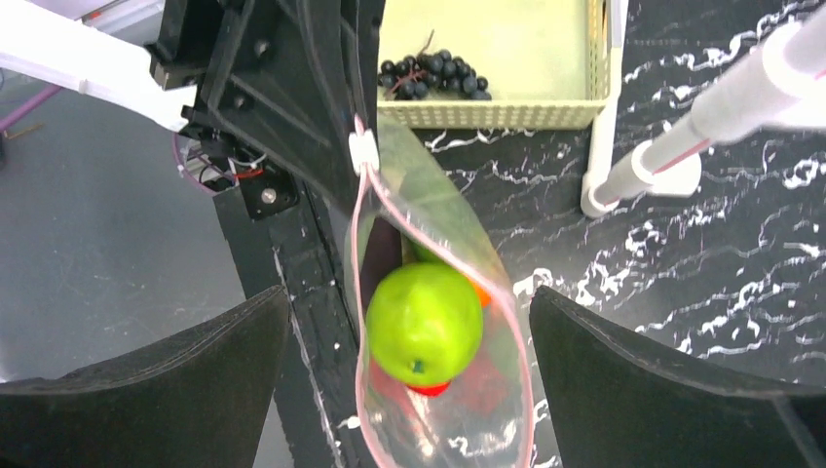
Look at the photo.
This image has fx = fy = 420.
Align with the basket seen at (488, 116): left or right?
Right.
Work out how far the gripper fingertips are from the green fruit. In centimetres, please.
9.9 centimetres.
Robot self-check: advance 52 centimetres in gripper direction; still short of the basket? True or false?
False.
